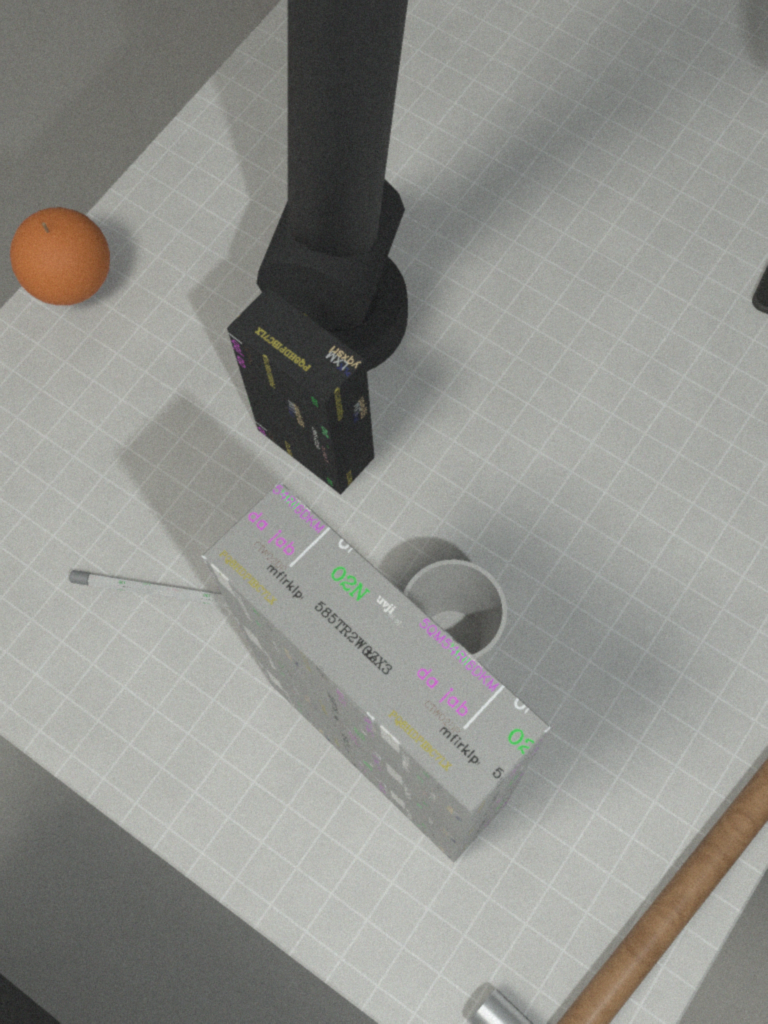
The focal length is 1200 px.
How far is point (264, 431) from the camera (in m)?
0.916
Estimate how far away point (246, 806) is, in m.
0.829
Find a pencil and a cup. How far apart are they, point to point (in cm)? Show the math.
Pencil: pixel (147, 588), depth ≈ 87.7 cm
Cup: pixel (461, 603), depth ≈ 85.4 cm
Gap in the image plane ≈ 22.8 cm
Depth gap = 87.7 - 85.4 = 2.3 cm
Straight-line distance = √(gap in the image plane² + depth gap²) = √(22.8² + 2.3²) = 22.9 cm
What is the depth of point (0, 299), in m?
2.037
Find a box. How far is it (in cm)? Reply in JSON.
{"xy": [305, 389], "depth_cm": 76.3}
